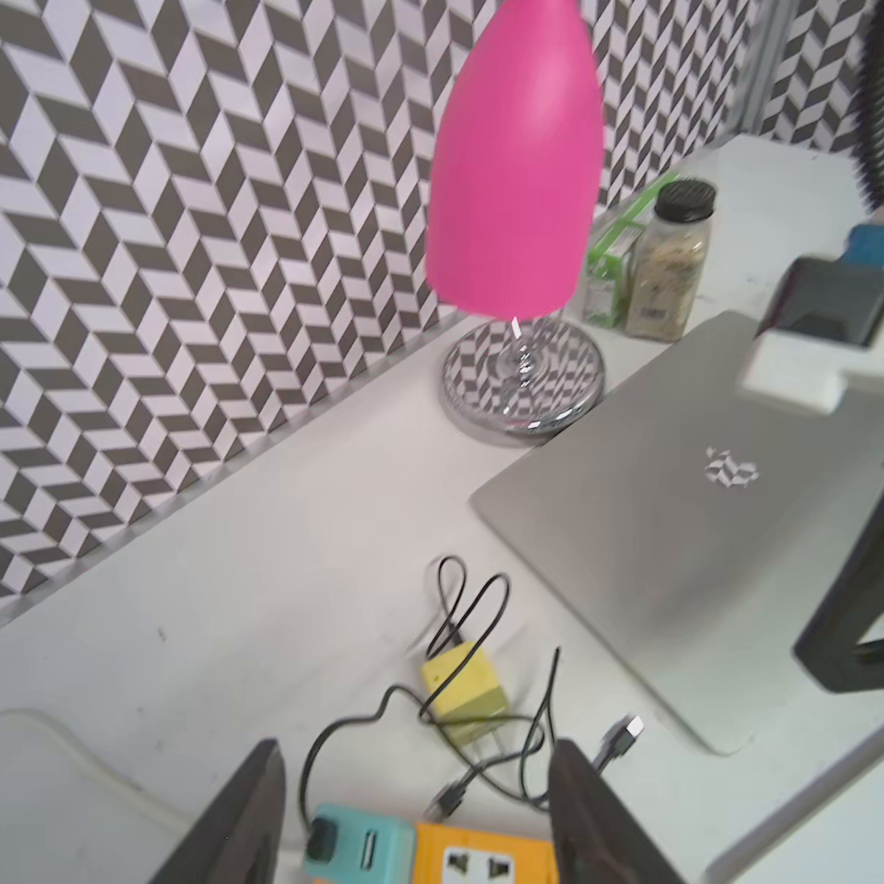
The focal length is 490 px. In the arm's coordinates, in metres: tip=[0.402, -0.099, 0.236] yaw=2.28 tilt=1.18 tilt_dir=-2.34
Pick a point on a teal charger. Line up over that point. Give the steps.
Teal charger: pixel (359, 845)
Spot straight below the gripper: (461, 840)
Gap right in the image ≈ -0.044 m
Gap up in the image ≈ -0.003 m
Image right, in the arm's axes = (cos(yaw), sin(yaw)) = (cos(2.28), sin(2.28)) = (-0.651, 0.759)
Image up, in the arm's axes = (-sin(yaw), cos(yaw)) = (-0.759, -0.651)
Move = gap right × image right + gap up × image up = -0.044 × (-0.651, 0.759) + (-0.003) × (-0.759, -0.651) = (0.031, -0.031) m
New position = tip + move = (0.402, -0.099) + (0.031, -0.031) = (0.433, -0.130) m
Distance to move = √(0.031² + (-0.031)²) = 0.044 m
Lined up before the move (within 0.02 m)? 0.044 ≥ 0.02, so no
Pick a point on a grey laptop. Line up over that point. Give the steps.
Grey laptop: pixel (687, 510)
Spot straight below the gripper: (461, 840)
Gap right in the image ≈ 0.165 m
Gap up in the image ≈ 0.165 m
Image right, in the arm's axes = (cos(yaw), sin(yaw)) = (cos(2.28), sin(2.28)) = (-0.651, 0.759)
Image up, in the arm's axes = (-sin(yaw), cos(yaw)) = (-0.759, -0.651)
Move = gap right × image right + gap up × image up = 0.165 × (-0.651, 0.759) + 0.165 × (-0.759, -0.651) = (-0.233, 0.018) m
New position = tip + move = (0.402, -0.099) + (-0.233, 0.018) = (0.169, -0.081) m
Distance to move = √((-0.233)² + 0.018²) = 0.234 m
Lined up before the move (within 0.02 m)? 0.234 ≥ 0.02, so no
